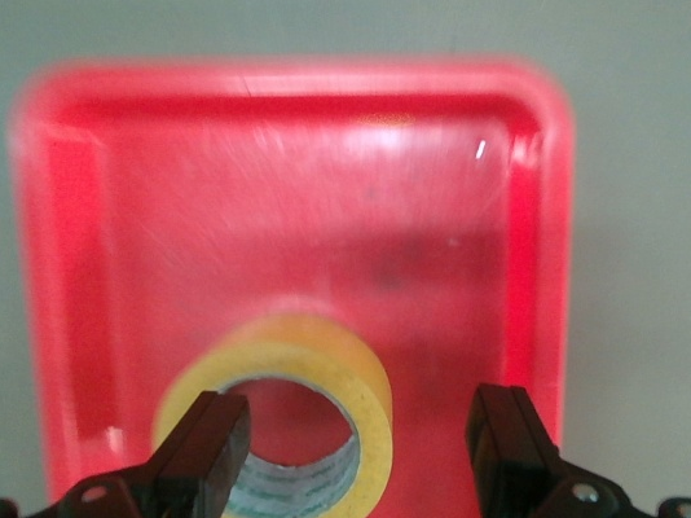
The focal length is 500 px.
<question>How far is the tape at (x=286, y=425) displaced sideways from the gripper fingers? Answer in inches.</question>
<answer>Left by 1.9 in.</answer>
<question>quick one: wrist camera frame, up or down for the fingers to point at the tape at (x=286, y=425)</question>
<answer>Down.</answer>
<question>how far till the fingertips are even with the tape at (x=286, y=425)
Answer in inches.</question>
<answer>4.5 in.</answer>
